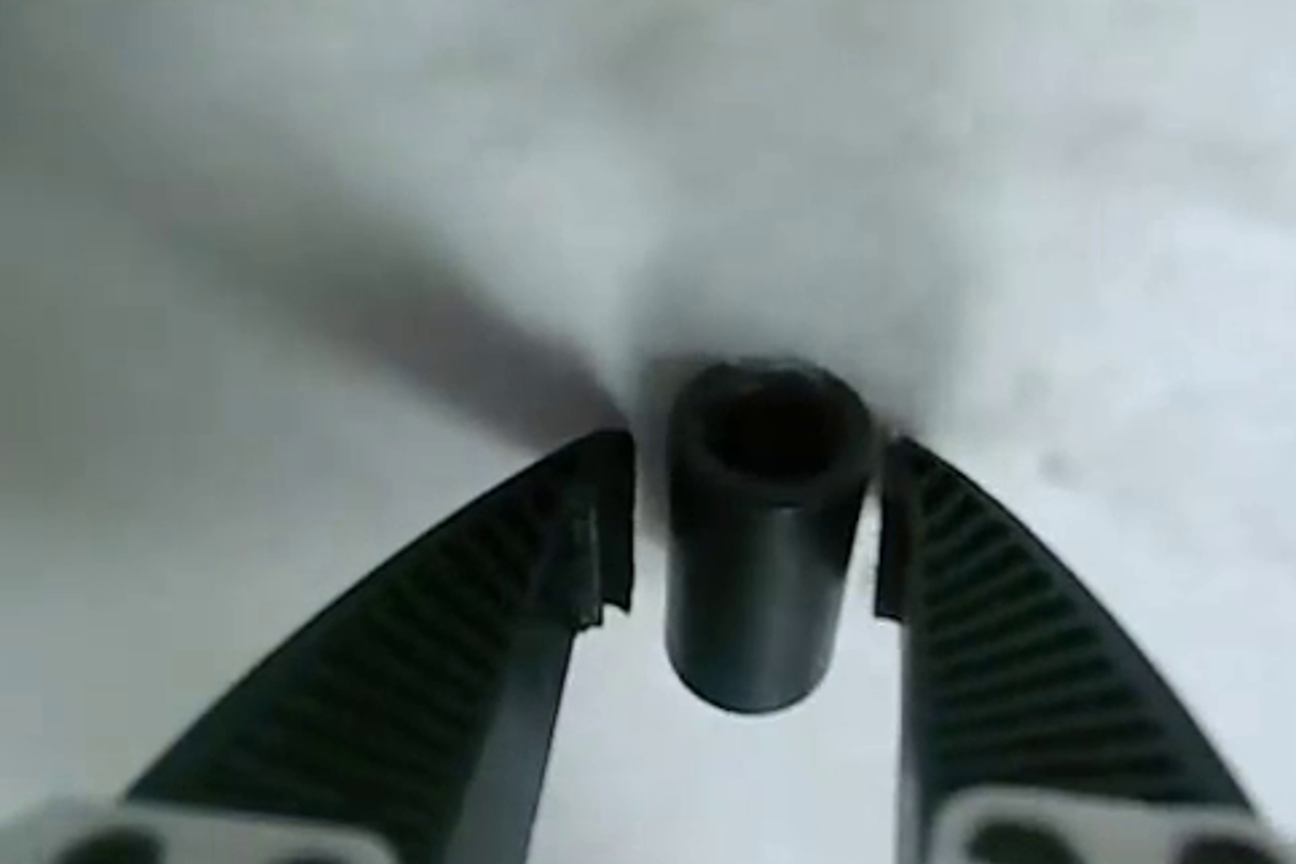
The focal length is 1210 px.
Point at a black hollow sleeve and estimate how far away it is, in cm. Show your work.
Position in the image: (774, 441)
Edges: (772, 363), (772, 709)
Size in pixels = 709 - 363 = 346 px
True size ≈ 4.0 cm
Depth = focal length × true size / size in pixels = 1210 × 4.0 / 346 = 14.0 cm
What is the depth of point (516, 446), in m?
0.145
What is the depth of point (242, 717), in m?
0.090
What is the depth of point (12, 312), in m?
0.134
